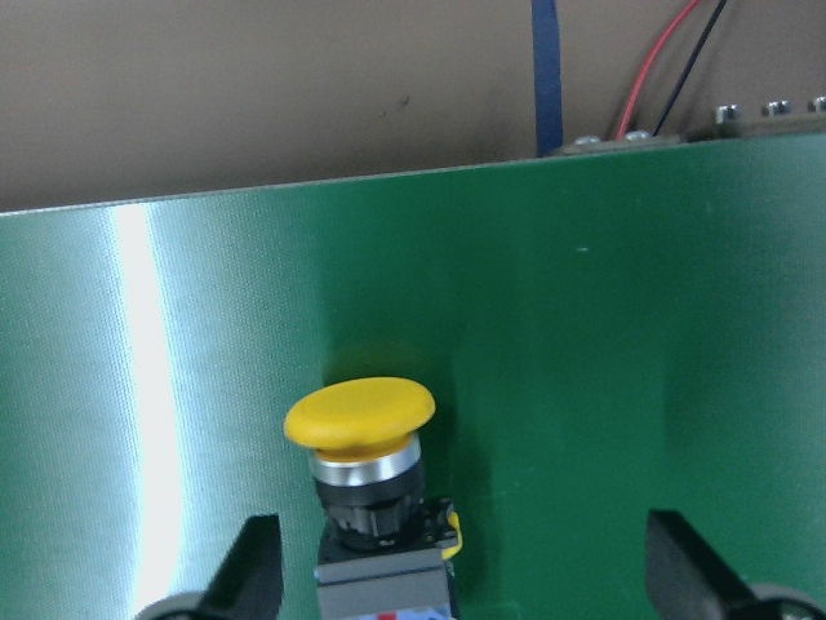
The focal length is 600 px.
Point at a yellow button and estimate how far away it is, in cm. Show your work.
Pixel: (359, 419)
Edge pixels: (284, 422), (431, 414)
Span in the image = sqrt((431 - 284)**2 + (422 - 414)**2) = 147 px
Physical span ~ 3.9 cm
Distance = focal length * physical span / span in the image = 600 * 3.9 / 147 = 15.9 cm
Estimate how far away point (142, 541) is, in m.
0.183
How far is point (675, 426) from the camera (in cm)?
18.0
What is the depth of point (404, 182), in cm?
16.7
